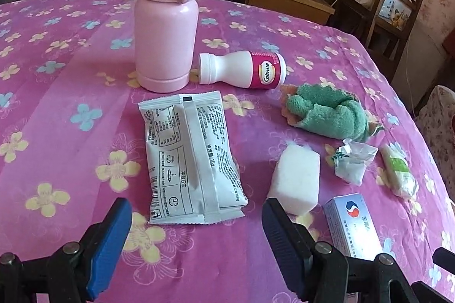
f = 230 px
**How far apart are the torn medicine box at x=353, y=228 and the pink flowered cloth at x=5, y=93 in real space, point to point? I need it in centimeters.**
~44.1 centimeters

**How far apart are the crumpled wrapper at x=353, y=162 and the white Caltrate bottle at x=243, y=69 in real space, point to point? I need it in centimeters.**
~16.5 centimeters

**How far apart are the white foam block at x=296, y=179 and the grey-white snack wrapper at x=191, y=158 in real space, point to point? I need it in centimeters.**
~8.9 centimeters

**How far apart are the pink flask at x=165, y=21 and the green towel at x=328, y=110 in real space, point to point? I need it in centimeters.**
~20.3 centimeters

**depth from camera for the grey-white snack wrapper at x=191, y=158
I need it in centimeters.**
~18.6 centimeters

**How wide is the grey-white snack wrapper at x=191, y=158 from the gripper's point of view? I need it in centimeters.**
~7.6 centimeters

